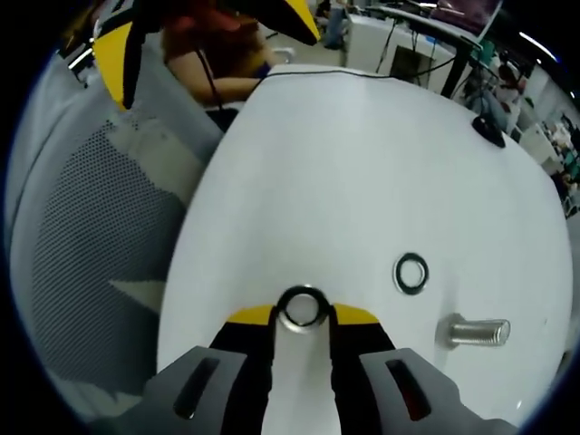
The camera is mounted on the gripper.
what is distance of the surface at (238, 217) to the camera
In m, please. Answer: 0.160
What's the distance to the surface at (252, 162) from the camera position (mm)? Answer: 185
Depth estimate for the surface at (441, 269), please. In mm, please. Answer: 132
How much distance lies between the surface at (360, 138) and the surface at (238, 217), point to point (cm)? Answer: 15.5
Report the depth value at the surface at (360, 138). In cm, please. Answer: 19.5
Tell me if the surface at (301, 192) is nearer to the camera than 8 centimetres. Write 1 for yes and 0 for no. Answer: 0
